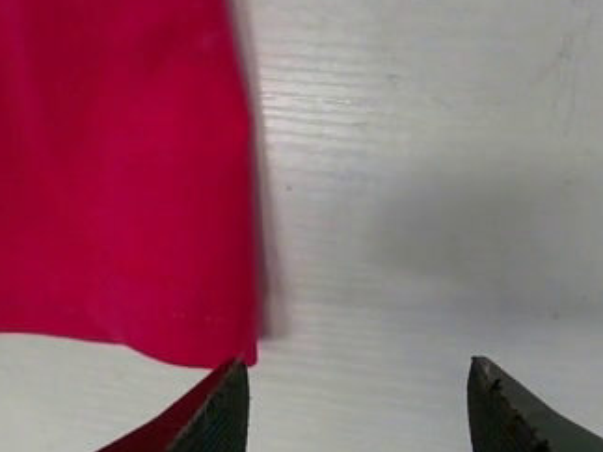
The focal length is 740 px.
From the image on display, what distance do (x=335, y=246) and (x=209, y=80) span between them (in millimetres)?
49

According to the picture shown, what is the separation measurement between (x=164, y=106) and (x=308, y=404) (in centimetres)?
8.9

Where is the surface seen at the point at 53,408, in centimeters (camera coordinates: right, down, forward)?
(-8.1, 6.0, 24.4)

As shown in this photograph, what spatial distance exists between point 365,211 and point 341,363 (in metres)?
0.045

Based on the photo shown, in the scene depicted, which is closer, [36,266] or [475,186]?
[475,186]

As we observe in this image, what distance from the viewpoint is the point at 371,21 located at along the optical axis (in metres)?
0.157

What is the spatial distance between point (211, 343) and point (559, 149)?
0.102 metres

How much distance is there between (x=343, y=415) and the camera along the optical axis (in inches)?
7.92

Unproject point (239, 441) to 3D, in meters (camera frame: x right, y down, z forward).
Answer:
(-0.011, 0.040, 0.135)

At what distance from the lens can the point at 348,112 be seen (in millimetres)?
167

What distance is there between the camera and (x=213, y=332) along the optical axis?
0.643 ft

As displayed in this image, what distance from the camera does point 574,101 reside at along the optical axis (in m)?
0.148

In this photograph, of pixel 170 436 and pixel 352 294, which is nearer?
pixel 170 436

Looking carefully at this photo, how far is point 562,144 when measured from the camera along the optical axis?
152 millimetres

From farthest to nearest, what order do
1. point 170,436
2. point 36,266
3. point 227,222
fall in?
1. point 36,266
2. point 227,222
3. point 170,436

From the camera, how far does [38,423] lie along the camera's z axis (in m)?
0.249

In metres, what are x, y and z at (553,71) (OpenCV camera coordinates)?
(0.052, -0.032, 0.148)

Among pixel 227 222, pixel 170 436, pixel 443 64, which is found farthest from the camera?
pixel 227 222

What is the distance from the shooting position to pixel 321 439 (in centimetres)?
20.7

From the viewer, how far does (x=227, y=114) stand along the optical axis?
0.174 metres

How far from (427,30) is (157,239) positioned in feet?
0.284

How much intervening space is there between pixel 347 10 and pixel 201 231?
66 mm

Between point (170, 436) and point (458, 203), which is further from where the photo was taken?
point (458, 203)
